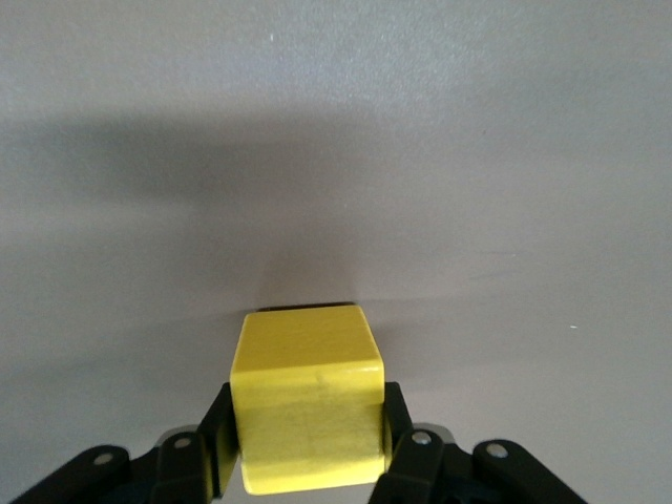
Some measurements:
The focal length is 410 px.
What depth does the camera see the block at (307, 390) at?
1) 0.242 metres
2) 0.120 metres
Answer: 2)
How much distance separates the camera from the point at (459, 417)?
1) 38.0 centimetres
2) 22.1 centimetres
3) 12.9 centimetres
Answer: 2)
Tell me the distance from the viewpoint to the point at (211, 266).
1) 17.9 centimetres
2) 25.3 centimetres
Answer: 1)
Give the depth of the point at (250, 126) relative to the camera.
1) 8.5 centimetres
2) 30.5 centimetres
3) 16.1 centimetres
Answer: 3)
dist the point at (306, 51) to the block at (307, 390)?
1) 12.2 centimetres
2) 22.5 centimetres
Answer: 1)
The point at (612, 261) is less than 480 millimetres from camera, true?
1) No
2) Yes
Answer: 2)
